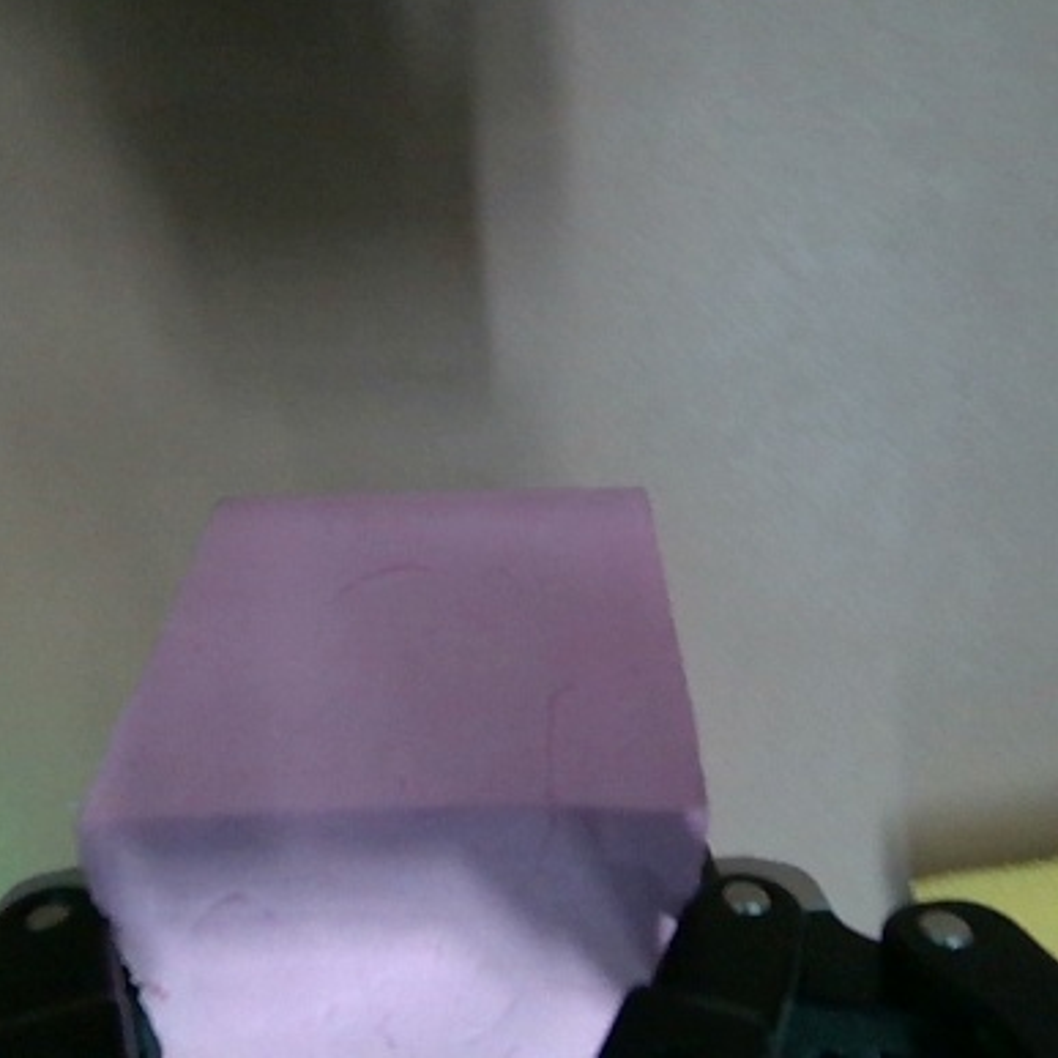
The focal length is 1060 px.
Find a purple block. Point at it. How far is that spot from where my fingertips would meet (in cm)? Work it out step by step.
Where the fingertips would meet: at (429, 791), depth ≈ 16.4 cm
Purple block: at (397, 799), depth ≈ 11.1 cm
Forward = object depth − fingertip depth = 11.1 − 16.4 = -5.3 cm
Right of the fingertips ≈ 0.0 cm
Down from the fingertips ≈ -1.8 cm
Total distance = √(forward² + right² + down²) = √((-5.3)² + 0.0² + (-1.8)²) = 5.6 cm
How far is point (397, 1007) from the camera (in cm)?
11.9
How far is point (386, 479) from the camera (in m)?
0.269
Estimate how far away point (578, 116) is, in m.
0.227
